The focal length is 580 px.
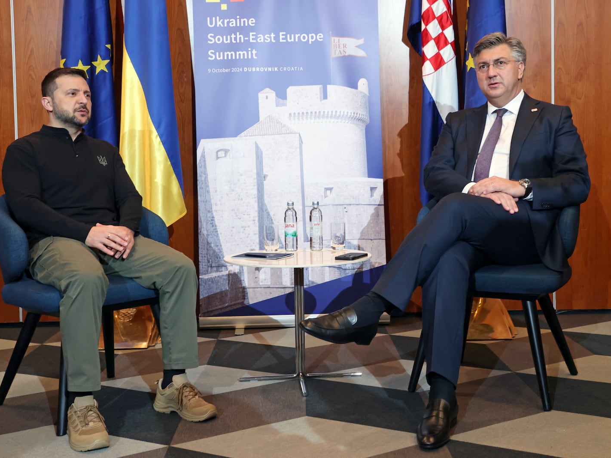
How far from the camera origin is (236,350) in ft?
10.2

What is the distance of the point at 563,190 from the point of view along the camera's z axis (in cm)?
226

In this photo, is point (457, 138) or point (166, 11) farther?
point (166, 11)

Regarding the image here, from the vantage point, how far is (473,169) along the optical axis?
2.59 metres

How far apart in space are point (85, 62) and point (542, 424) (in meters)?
2.95

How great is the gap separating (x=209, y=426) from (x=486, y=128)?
175 cm

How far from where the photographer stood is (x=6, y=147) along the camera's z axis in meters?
3.75

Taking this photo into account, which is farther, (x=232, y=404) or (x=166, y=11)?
(x=166, y=11)

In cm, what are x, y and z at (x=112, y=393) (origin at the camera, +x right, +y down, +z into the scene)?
(-81, 69, 242)

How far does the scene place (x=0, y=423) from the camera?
211 centimetres

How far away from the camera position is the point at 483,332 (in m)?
3.22

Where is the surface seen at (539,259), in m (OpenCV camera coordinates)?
(0.92, 0.12, 2.33)

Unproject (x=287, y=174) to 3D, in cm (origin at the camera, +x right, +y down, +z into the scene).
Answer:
(-11, -33, 357)

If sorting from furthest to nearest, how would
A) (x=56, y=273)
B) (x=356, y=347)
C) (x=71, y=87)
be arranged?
(x=356, y=347) → (x=71, y=87) → (x=56, y=273)

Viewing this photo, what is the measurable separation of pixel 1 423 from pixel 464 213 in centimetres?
186

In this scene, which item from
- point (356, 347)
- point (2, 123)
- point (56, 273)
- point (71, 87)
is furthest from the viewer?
point (2, 123)

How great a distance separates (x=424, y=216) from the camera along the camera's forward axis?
2.40 metres

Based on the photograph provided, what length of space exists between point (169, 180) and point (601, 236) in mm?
2766

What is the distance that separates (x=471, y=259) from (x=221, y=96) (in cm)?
201

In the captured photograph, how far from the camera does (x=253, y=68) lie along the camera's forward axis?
3.57 metres

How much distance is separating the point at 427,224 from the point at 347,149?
156 cm

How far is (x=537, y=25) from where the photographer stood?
3767 mm

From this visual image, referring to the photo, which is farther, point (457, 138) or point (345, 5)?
point (345, 5)
